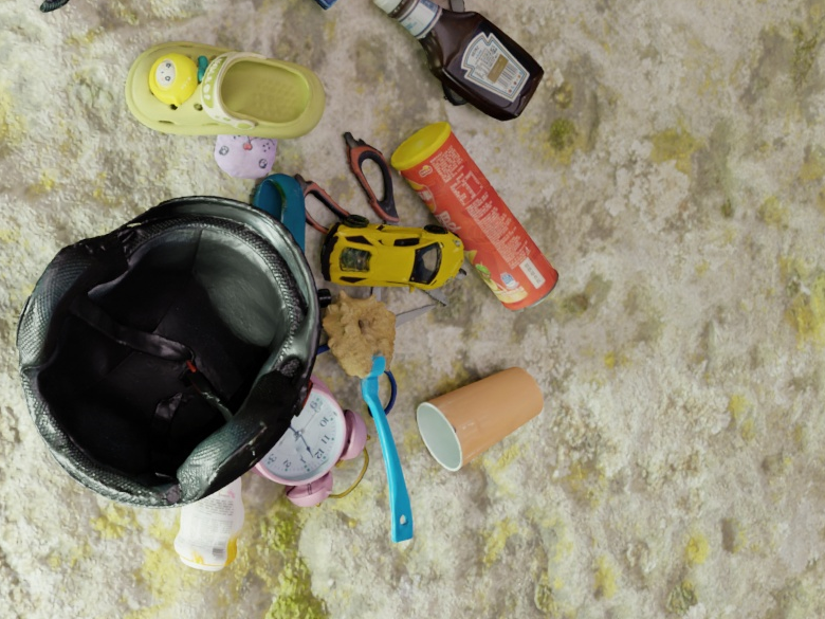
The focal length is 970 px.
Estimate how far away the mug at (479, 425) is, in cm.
104.9
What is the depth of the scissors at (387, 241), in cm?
102.4
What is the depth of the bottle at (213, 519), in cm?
95.9
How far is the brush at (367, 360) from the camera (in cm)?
97.4
